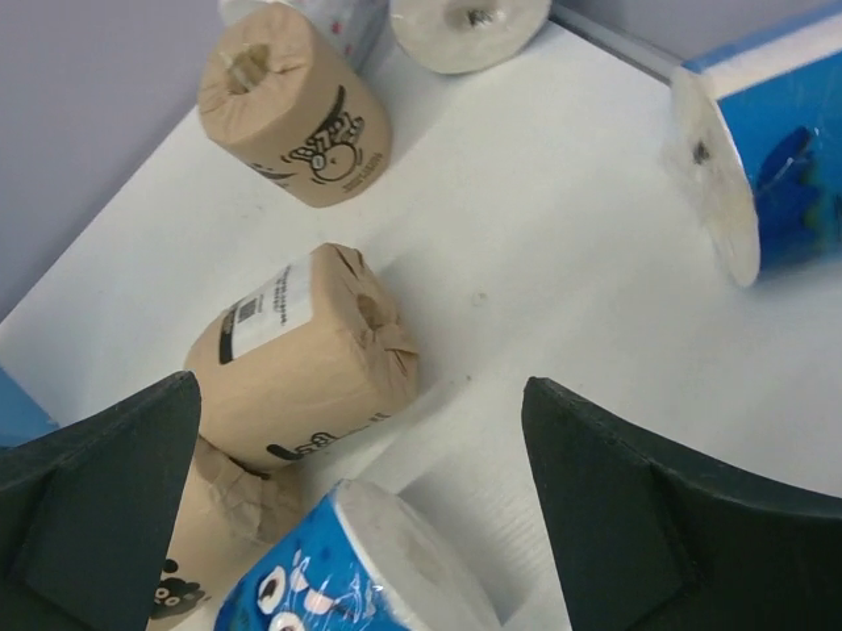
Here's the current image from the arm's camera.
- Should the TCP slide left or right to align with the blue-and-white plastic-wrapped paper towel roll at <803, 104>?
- For the blue-and-white plastic-wrapped paper towel roll at <803, 104>, it's right.
